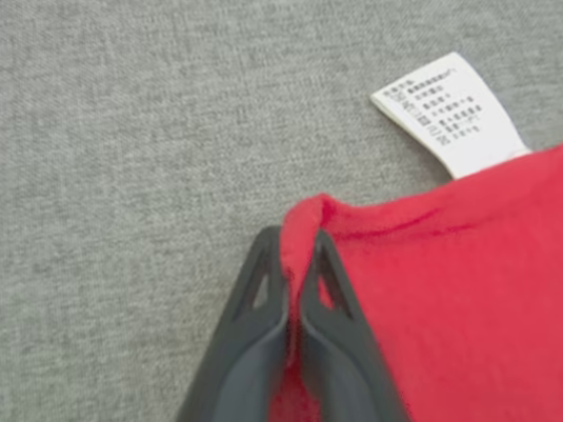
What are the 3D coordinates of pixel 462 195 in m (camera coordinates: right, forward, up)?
(0.041, 0.115, 0.004)

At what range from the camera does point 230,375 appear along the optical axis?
0.070 meters

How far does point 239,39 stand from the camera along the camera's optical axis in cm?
12.8

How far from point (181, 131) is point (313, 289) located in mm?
53

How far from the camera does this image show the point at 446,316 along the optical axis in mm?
107

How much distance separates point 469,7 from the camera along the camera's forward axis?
13.5cm

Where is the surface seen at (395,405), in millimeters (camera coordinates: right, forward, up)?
(15, 67, -26)

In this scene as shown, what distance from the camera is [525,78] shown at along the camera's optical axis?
12.8 cm

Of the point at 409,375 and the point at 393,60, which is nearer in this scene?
the point at 409,375

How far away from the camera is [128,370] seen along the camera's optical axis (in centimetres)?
10.1

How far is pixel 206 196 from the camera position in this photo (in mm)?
114

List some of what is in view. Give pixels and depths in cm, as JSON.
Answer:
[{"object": "white care label", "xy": [451, 116], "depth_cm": 12.2}]

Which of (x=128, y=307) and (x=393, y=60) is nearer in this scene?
(x=128, y=307)

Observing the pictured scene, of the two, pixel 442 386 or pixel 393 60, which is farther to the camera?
pixel 393 60

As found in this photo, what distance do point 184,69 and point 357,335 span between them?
79 mm

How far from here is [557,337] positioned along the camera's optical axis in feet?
0.348

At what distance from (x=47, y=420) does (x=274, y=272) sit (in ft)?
0.176

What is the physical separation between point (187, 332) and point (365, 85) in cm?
7.1
